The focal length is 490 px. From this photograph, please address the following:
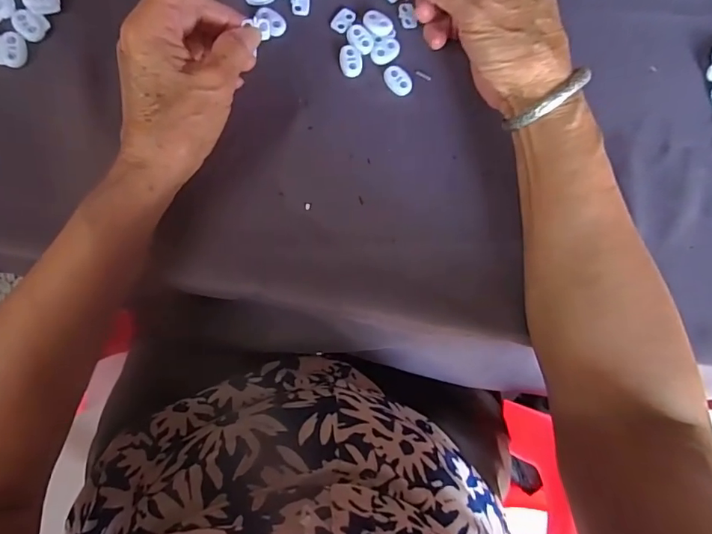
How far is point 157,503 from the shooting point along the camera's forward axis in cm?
28.3

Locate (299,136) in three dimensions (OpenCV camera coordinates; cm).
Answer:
(-4.0, -9.1, 33.9)

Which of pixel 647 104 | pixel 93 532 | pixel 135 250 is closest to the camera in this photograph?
pixel 135 250

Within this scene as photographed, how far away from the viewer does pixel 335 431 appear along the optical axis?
31.5 cm

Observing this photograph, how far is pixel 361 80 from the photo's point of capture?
1.160 feet

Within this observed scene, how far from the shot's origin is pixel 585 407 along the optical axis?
12.50 inches

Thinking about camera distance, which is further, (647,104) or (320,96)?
(647,104)

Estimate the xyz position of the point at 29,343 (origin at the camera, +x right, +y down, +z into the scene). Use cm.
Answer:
(-17.7, 4.2, 24.5)

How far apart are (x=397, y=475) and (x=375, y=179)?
196 mm

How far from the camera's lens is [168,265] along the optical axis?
304 mm

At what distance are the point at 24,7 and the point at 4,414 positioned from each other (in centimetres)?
25.6

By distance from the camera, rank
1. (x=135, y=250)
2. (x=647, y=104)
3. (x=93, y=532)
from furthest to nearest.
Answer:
1. (x=647, y=104)
2. (x=93, y=532)
3. (x=135, y=250)

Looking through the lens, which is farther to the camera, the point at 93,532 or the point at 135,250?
the point at 93,532

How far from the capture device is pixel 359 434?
1.050 feet

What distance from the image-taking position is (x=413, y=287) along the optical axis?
356 mm

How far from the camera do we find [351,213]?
344 millimetres

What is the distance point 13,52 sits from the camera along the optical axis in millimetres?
294

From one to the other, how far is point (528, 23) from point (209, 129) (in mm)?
195

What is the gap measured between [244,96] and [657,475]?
13.28 inches

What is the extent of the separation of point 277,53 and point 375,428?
26.8 cm

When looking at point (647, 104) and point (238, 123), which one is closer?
point (238, 123)

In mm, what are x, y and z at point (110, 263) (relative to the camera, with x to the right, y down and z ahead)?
(-141, -2, 264)

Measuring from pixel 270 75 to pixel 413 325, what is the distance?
0.675ft
